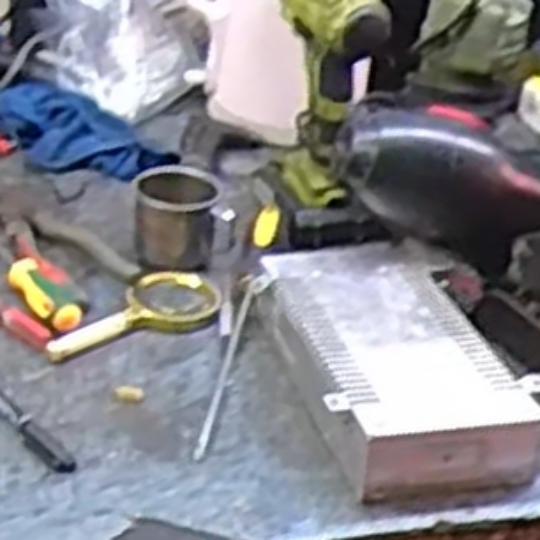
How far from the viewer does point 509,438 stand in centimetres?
81.4

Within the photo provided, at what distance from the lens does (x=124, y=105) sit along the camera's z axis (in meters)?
1.269

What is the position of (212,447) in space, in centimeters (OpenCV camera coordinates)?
(-3.7, 11.3, 82.7)

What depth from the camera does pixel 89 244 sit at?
1.024 m

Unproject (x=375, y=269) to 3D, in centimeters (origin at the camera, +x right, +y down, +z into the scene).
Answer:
(7.8, -0.1, 96.6)

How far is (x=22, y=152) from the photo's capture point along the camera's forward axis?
1177mm

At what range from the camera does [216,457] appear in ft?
2.691

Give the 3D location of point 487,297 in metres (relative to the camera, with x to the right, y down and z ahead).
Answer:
(0.162, 0.019, 0.981)

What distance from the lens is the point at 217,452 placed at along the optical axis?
0.824 m

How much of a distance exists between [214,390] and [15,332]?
152 mm

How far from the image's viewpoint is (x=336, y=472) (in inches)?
32.57

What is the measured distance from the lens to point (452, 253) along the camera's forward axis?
1.004 metres

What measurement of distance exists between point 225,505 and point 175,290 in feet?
0.811

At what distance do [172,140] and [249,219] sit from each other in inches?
7.09

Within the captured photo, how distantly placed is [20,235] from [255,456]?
12.70 inches

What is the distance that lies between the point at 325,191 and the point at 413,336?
233 millimetres

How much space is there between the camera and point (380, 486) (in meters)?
0.805
